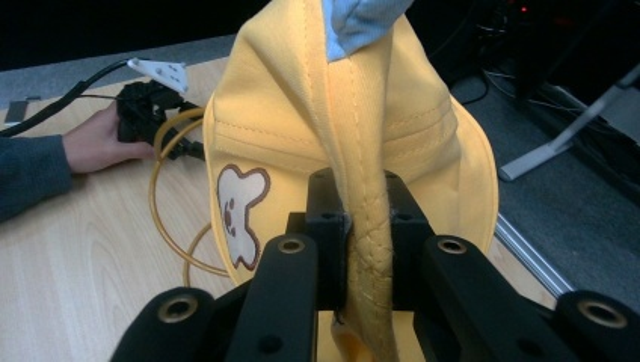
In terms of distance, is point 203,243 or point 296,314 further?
point 203,243

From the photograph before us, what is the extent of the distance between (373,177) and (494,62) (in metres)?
2.118

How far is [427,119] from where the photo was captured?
136 mm

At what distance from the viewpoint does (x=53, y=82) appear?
1.155m

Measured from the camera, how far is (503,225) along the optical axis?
1238mm

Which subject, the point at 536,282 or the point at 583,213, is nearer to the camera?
the point at 536,282

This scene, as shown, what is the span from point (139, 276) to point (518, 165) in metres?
1.489

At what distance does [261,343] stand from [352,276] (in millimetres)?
39

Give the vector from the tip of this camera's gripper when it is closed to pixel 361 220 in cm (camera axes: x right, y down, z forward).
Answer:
(0.2, 0.3, -3.1)

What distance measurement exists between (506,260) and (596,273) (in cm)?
105.1

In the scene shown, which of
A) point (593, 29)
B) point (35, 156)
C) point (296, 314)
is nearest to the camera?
point (296, 314)

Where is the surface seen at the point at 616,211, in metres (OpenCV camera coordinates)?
(1.243, 0.131, 1.363)

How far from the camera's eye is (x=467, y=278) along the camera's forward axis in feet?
0.203

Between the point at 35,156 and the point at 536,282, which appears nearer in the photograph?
the point at 35,156

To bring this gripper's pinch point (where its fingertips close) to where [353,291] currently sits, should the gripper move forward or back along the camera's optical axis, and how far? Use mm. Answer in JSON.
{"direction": "back", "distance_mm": 28}

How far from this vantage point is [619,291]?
1.147m

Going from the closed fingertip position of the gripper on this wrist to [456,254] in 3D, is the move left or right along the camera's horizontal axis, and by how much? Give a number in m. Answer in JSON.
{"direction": "right", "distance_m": 0.020}

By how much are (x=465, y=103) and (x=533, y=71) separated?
0.310 meters

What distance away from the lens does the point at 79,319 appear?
34.6 cm

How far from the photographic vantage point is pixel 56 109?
0.416 meters

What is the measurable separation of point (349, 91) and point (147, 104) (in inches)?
15.91

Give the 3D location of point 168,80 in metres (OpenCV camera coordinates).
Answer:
(-0.180, -0.119, 0.389)

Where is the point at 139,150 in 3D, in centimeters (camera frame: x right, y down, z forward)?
(-23.9, -4.1, 43.4)

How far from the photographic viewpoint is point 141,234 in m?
0.408

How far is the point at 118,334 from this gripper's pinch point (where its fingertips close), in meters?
0.355

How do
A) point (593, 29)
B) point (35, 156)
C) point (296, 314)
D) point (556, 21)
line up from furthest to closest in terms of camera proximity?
point (556, 21), point (593, 29), point (35, 156), point (296, 314)

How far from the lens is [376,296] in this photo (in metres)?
0.080
